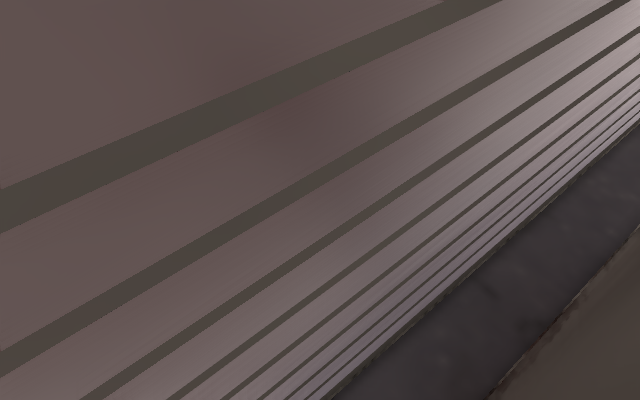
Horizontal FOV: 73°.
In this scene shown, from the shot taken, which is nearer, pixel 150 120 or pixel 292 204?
pixel 150 120

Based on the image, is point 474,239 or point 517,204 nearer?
point 474,239

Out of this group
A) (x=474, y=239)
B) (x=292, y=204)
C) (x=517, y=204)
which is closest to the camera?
(x=292, y=204)

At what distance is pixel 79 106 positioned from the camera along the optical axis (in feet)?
0.54

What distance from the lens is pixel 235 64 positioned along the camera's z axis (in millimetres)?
199

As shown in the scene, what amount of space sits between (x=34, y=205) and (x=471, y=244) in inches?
30.85

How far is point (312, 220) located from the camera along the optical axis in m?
0.34

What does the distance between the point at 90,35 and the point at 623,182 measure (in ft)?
4.85

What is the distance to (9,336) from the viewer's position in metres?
0.21

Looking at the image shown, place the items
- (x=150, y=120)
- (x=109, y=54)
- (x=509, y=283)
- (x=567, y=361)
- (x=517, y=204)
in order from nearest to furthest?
(x=109, y=54) → (x=150, y=120) → (x=567, y=361) → (x=517, y=204) → (x=509, y=283)

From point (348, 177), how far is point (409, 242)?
248mm

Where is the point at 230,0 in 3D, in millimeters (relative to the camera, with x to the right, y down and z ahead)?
(-36, -81, 177)

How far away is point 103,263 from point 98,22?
0.403ft

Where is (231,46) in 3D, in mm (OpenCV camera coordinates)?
(-39, -67, 191)

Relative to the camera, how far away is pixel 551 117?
0.64m

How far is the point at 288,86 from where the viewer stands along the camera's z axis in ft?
0.76

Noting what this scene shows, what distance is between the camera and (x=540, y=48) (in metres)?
0.44

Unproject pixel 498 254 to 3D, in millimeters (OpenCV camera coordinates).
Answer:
(446, 136, 1090)

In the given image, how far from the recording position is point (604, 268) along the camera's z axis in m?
1.01

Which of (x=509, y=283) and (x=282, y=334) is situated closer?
(x=282, y=334)

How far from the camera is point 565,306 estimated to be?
100.5 centimetres

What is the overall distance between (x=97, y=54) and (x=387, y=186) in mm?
285

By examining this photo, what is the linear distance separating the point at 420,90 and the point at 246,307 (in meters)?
0.22
